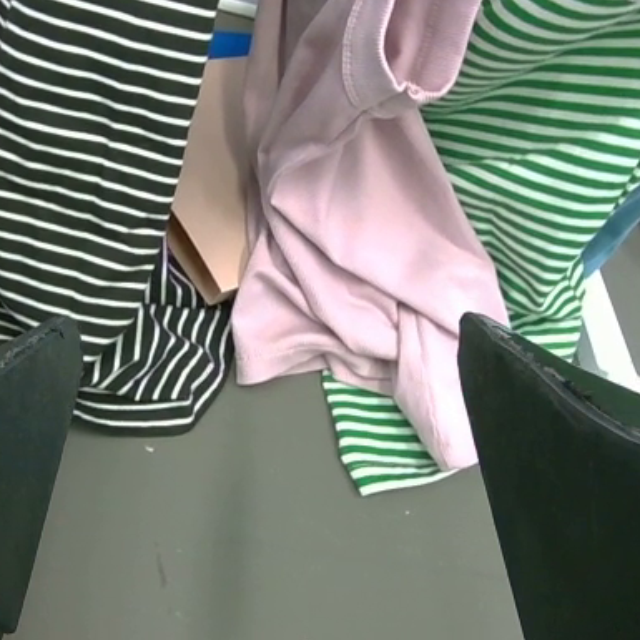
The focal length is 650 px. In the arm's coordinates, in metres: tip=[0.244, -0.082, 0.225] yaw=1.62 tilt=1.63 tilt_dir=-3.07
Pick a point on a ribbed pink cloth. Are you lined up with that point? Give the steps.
Ribbed pink cloth: at (366, 270)
Spot straight below the gripper: (133, 590)
Error right in the image ≈ 0.099 m
Error up in the image ≈ 0.158 m
Image right, in the arm's axes = (cos(yaw), sin(yaw)) = (cos(1.62), sin(1.62)) = (-0.049, 0.999)
Image up, in the arm's axes = (-sin(yaw), cos(yaw)) = (-0.999, -0.049)
Move = error right * image right + error up * image up = 0.099 * (-0.049, 0.999) + 0.158 * (-0.999, -0.049) = (-0.163, 0.091) m
New position = tip + move = (0.244, -0.082) + (-0.163, 0.091) = (0.081, 0.009) m
Length of the move = sqrt((-0.163)^2 + 0.091^2) = 0.187 m
Lined up (within 0.02 m)? 0.187 >= 0.02, so no
